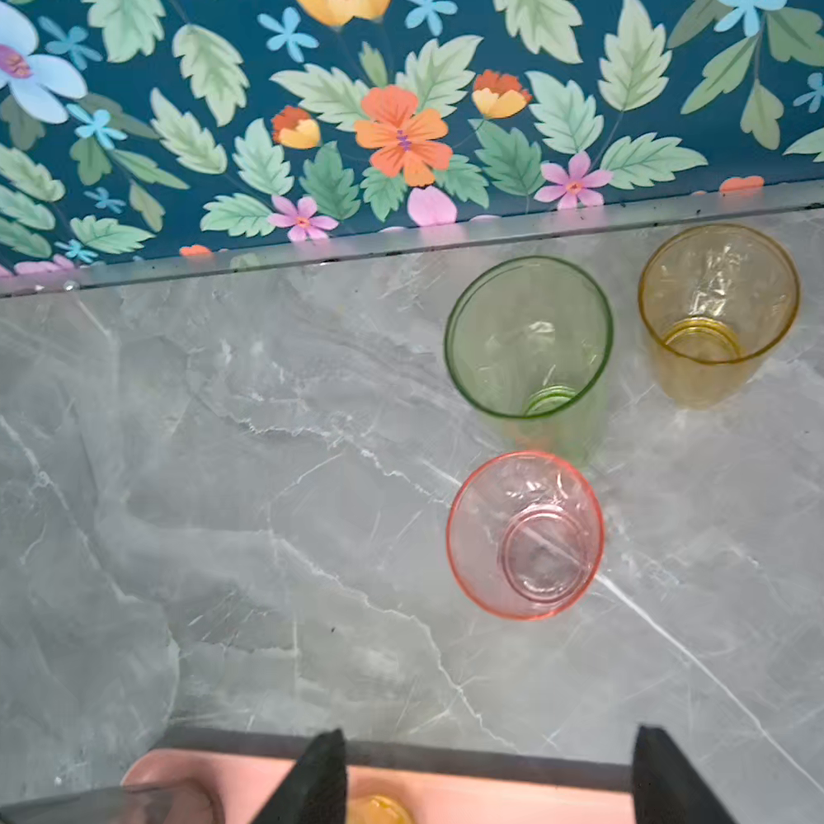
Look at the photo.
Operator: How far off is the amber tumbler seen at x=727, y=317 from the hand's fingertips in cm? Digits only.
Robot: 36.2
